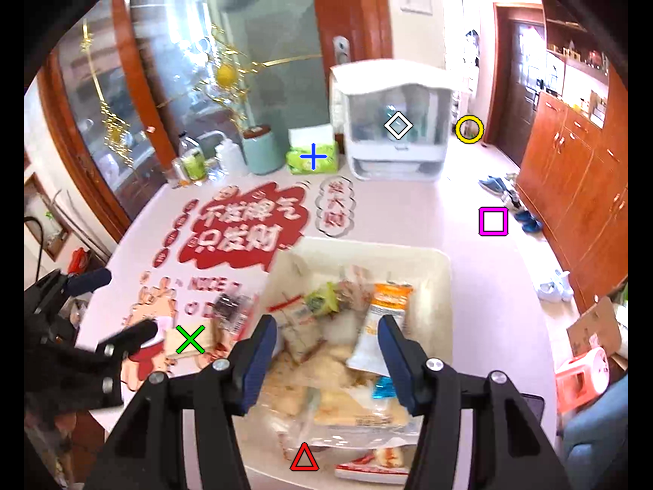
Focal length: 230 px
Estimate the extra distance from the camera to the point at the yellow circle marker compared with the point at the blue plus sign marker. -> Depth difference is 1747 millimetres.
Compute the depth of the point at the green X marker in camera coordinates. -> 326 millimetres from the camera.
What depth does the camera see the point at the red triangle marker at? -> The camera is 214 millimetres from the point at the red triangle marker.
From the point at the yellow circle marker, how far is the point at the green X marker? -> Roughly 3490 millimetres in a straight line.
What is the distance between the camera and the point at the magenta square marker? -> 429 millimetres.
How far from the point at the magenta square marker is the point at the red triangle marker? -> Approximately 578 millimetres.
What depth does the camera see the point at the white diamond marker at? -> Somewhere near 434 millimetres.
